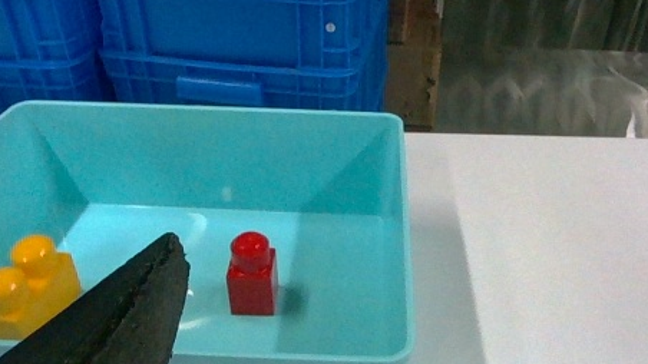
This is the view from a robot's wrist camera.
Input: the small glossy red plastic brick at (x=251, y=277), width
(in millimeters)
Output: Best guess: 32 millimeters.
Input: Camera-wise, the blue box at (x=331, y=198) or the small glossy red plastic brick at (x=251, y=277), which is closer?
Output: Should be the small glossy red plastic brick.
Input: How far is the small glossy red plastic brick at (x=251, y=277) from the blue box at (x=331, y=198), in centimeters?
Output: It's about 12.7 centimeters.
